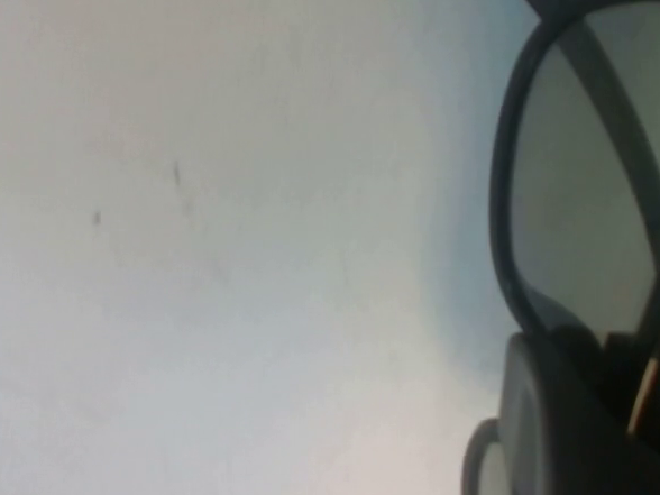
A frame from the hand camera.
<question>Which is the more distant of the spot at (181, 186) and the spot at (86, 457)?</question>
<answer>I think the spot at (86, 457).</answer>
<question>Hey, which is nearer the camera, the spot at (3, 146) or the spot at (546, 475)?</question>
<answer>The spot at (546, 475) is nearer.</answer>
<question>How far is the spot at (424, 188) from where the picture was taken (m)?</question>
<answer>0.173 meters.</answer>
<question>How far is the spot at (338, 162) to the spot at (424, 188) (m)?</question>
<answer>0.023 meters</answer>
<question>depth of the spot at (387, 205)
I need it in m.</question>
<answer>Maybe 0.174 meters.</answer>
